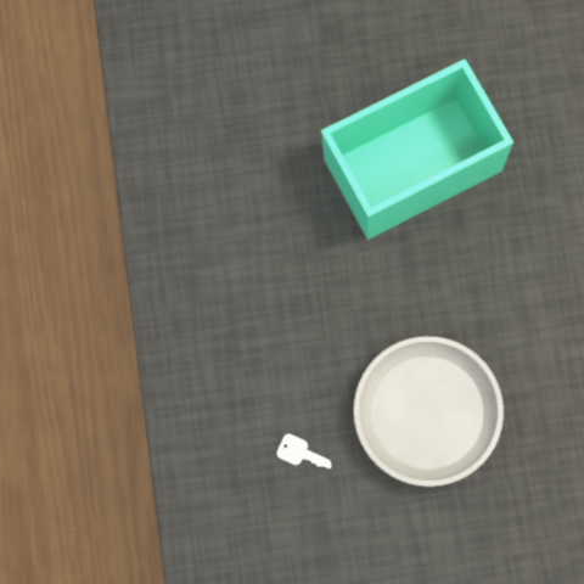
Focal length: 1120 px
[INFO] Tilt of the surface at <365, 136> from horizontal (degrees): 89
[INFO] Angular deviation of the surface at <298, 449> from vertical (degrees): 89
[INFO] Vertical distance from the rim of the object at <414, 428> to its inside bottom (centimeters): 1.8
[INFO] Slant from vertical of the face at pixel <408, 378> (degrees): 90
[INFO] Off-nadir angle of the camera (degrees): 12
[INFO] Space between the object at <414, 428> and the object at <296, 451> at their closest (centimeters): 3.5
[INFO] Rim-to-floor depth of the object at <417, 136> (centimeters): 7.3
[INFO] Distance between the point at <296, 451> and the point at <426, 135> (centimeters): 30.6
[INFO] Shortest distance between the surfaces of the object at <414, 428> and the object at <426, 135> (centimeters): 10.0
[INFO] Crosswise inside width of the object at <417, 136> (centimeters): 7.4
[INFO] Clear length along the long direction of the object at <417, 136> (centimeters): 12.7
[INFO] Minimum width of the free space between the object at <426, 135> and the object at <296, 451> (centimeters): 18.5
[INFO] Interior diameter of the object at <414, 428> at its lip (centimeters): 11.7
